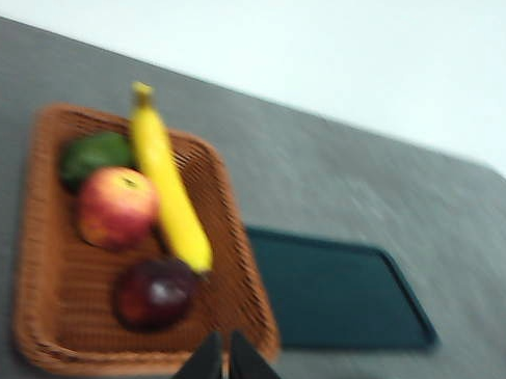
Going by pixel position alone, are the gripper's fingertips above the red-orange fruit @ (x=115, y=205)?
no
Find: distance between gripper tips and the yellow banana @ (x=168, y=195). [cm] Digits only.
34.1
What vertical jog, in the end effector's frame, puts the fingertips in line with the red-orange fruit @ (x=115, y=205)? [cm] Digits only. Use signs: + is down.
4.4
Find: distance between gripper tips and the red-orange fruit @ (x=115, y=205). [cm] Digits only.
28.7
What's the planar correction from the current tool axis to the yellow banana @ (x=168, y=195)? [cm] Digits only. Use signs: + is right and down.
-5.6, 5.4
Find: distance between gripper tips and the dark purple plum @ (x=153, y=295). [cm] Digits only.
23.6
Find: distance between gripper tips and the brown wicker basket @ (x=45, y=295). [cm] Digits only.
24.8
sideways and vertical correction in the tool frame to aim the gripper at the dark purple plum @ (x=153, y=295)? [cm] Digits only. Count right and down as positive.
-5.5, 9.6
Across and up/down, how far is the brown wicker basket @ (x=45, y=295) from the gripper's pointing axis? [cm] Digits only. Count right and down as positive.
-12.9, 8.8
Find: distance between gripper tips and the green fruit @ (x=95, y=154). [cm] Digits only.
35.2
